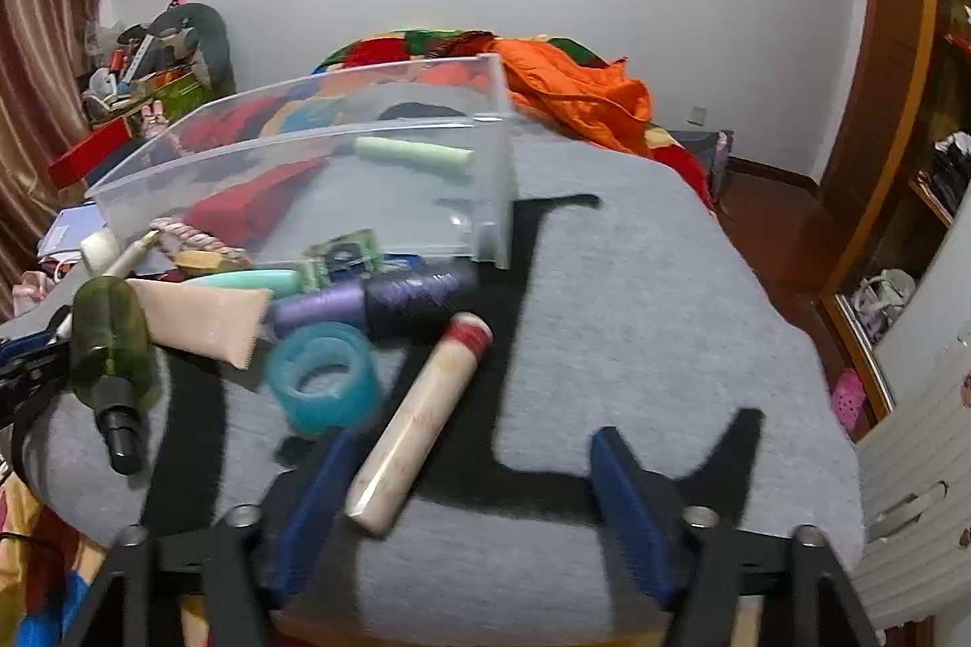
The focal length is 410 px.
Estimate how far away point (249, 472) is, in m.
0.12
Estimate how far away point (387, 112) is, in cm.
28.5
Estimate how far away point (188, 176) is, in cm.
16.4
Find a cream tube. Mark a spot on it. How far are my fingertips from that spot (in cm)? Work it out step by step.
Where the fingertips would meet: at (471, 444), depth ≈ 12.9 cm
Cream tube: at (420, 422), depth ≈ 12.5 cm
Forward = object depth − fingertip depth = 12.5 − 12.9 = -0.4 cm
Right of the fingertips ≈ -1.6 cm
Down from the fingertips ≈ -0.8 cm
Total distance = √(forward² + right² + down²) = √((-0.4)² + (-1.6)² + (-0.8)²) = 1.8 cm
